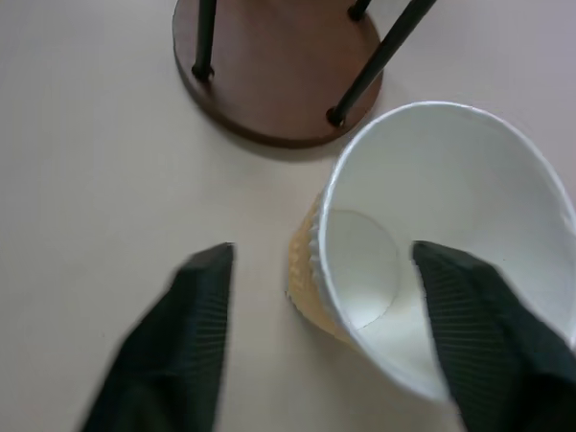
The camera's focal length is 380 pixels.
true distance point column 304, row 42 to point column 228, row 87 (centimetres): 4.7
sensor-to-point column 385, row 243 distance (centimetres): 17.5
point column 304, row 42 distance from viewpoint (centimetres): 18.4
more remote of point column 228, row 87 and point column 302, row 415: point column 228, row 87
